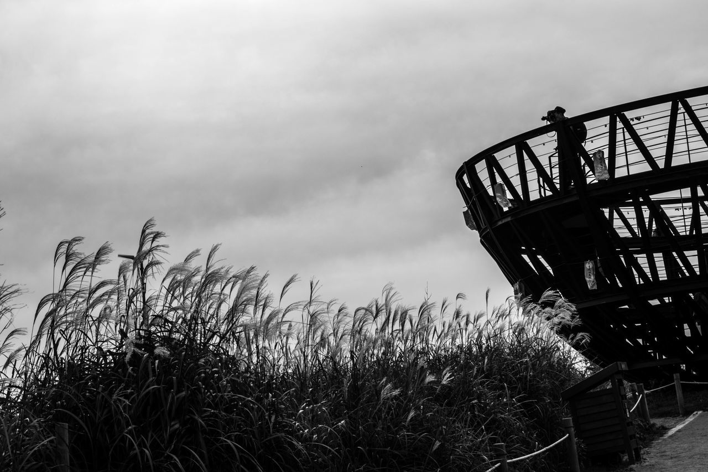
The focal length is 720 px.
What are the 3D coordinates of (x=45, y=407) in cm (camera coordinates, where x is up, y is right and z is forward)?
(-110, -198, 462)

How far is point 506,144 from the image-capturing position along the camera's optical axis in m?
17.0

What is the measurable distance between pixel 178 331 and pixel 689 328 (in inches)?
662

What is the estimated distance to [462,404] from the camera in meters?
7.74

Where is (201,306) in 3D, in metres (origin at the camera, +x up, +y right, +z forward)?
(-0.54, -1.17, 5.54)

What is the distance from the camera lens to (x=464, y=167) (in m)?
18.9

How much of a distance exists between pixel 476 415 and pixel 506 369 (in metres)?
1.43

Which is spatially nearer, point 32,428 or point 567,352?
point 32,428

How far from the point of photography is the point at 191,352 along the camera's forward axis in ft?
16.8

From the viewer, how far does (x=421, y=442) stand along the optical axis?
19.9ft

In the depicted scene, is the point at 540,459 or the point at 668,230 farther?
the point at 668,230

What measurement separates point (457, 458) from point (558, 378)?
166 inches

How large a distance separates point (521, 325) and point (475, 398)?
7.84 ft

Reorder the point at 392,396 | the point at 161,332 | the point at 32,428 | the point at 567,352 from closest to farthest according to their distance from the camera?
1. the point at 32,428
2. the point at 161,332
3. the point at 392,396
4. the point at 567,352

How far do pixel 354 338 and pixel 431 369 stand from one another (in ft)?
5.55

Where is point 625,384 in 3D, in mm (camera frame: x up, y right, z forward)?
(-3596, 6570, 17453)

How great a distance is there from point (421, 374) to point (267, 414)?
6.56 ft

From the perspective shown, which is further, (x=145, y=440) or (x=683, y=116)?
(x=683, y=116)

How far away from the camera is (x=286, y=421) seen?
5.31 metres

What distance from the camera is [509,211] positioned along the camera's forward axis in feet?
57.9

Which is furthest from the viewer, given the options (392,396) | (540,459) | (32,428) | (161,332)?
(540,459)

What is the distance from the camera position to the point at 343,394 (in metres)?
6.18

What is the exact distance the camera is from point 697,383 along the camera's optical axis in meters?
16.9
